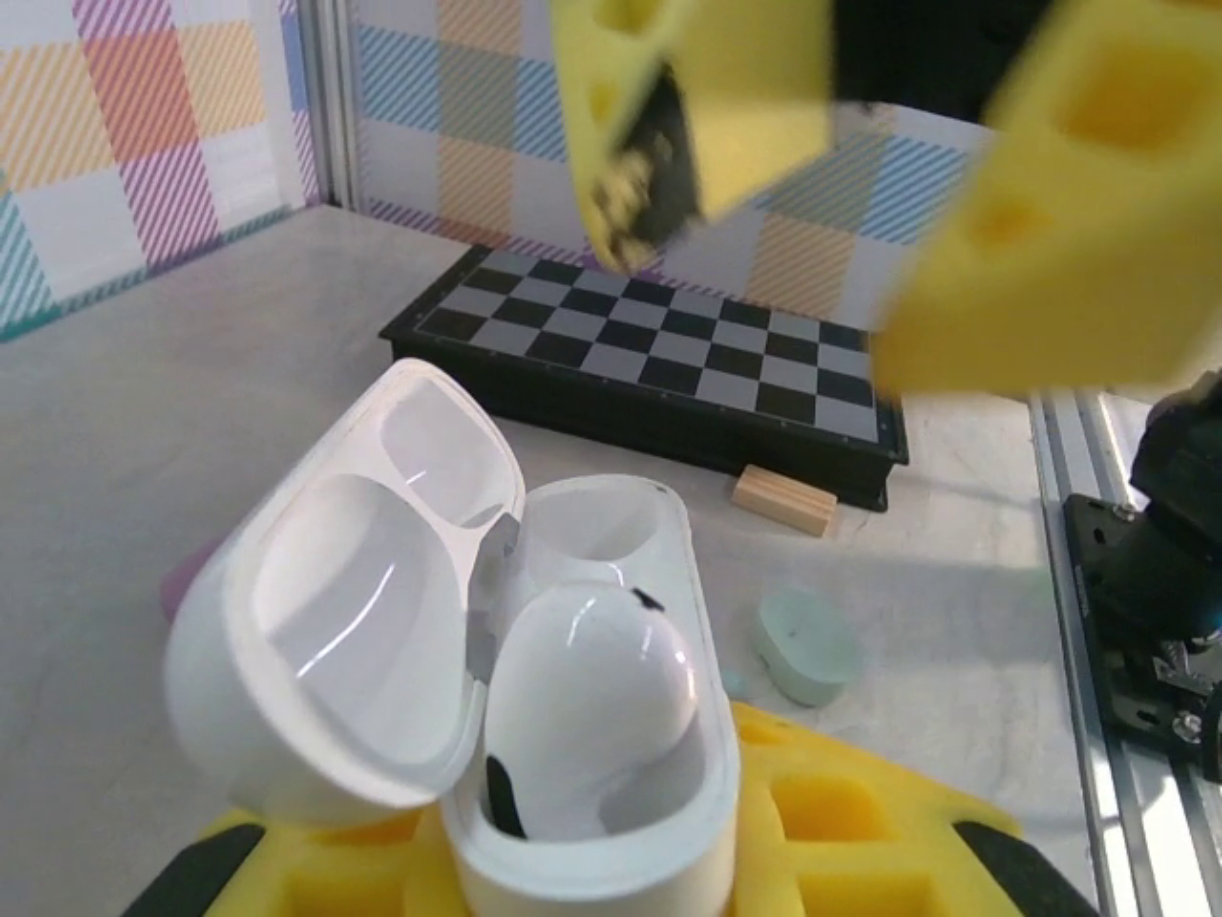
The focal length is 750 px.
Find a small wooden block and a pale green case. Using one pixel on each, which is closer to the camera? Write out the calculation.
Small wooden block: at (785, 501), depth: about 46.1 cm
Pale green case: at (806, 648), depth: about 35.9 cm
Comparison: 35.9 < 46.1
Answer: pale green case
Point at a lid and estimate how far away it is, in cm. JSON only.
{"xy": [344, 612], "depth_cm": 5.7}
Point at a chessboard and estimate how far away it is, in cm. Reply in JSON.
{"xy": [650, 362], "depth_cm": 52.2}
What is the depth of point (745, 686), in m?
0.366
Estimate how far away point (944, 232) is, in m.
0.069
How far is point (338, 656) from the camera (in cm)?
5.4
